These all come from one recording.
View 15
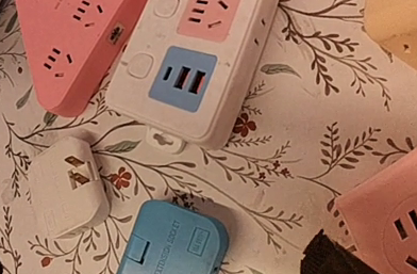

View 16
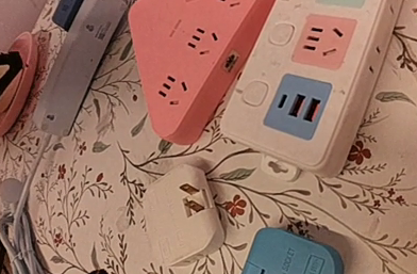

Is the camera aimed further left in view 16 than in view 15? Yes.
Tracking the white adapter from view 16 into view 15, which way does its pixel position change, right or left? Left.
